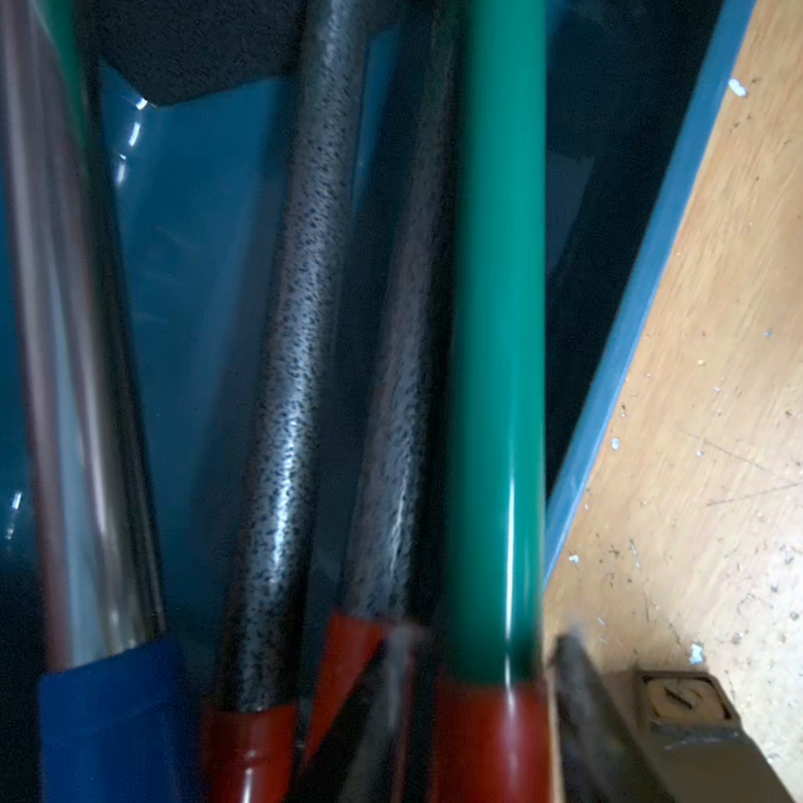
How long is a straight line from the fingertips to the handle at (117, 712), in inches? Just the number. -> 2.8
